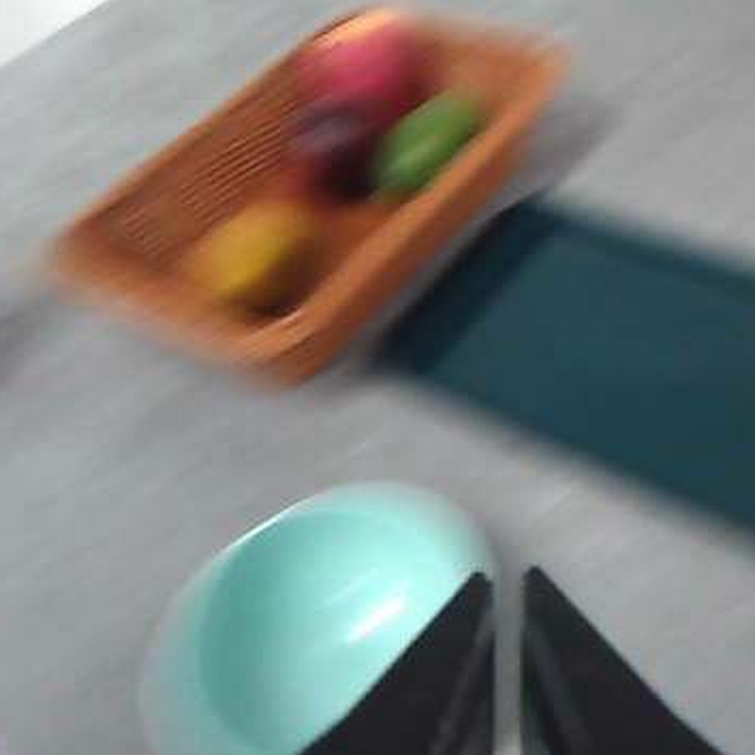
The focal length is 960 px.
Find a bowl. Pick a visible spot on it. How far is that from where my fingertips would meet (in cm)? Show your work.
Where the fingertips would meet: pixel (510, 603), depth: about 12.3 cm
Bowl: pixel (287, 625), depth: about 42.3 cm
Ahead = object depth - fingertip depth = 42.3 - 12.3 = 30.0 cm
Right of the fingertips: about -9.5 cm
Down from the fingertips: about 8.2 cm
Total distance = sqrt(ahead^2 + right^2 + down^2) = sqrt(30.0^2 + (-9.5)^2 + 8.2^2) = 32.5 cm
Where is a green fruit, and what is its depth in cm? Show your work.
Location: (435, 129)
Edge pixels: (377, 187), (465, 99)
Apparent span = sqrt((465 - 377)^2 + (187 - 99)^2) = 124 px
Actual span: about 7.7 cm
Depth = focal length * actual span / apparent span = 960 * 7.7 / 124 = 59.6 cm
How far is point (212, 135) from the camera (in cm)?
61.3
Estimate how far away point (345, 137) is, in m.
0.59
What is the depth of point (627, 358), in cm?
51.9
